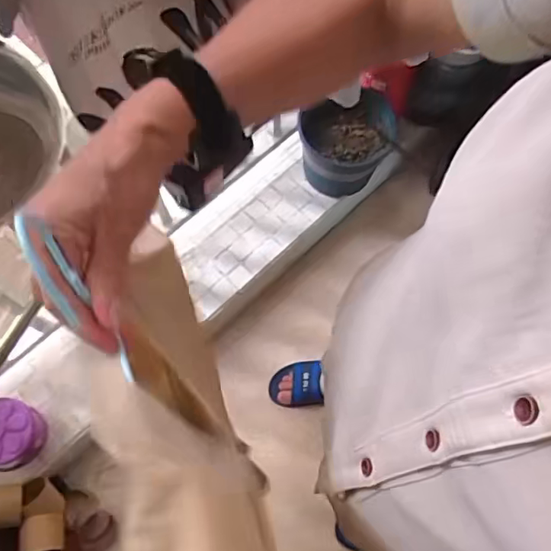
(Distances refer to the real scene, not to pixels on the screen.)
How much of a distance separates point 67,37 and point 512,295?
0.58 meters

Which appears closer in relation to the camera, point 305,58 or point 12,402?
point 305,58

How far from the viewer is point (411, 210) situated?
1.74 metres

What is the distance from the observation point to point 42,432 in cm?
114.9

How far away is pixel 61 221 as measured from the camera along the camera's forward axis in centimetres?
27.6

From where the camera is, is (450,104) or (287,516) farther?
(450,104)

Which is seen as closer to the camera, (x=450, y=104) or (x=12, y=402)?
(x=12, y=402)

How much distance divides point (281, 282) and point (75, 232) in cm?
123.1

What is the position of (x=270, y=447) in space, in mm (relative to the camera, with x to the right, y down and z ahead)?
(-13, 414, 1255)

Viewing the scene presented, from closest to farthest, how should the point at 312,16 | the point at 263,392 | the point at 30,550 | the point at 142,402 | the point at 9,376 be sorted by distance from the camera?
the point at 142,402
the point at 312,16
the point at 30,550
the point at 9,376
the point at 263,392

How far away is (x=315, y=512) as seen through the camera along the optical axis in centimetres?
123.6

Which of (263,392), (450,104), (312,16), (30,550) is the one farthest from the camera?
(450,104)

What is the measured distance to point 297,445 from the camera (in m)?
1.27

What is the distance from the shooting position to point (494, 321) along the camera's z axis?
22.3cm

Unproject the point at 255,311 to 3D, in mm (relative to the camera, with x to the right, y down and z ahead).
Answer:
(-55, 99, 1443)

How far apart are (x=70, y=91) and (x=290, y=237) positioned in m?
0.82

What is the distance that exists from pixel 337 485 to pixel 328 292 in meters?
1.16

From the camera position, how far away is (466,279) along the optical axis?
0.772ft

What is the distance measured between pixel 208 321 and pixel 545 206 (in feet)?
3.79

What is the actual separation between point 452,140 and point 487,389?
1.59 metres

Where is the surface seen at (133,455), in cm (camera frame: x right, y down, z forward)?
(-7.4, 9.4, 27.2)

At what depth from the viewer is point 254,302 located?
145.1 cm

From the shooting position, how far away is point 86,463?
1.27 metres
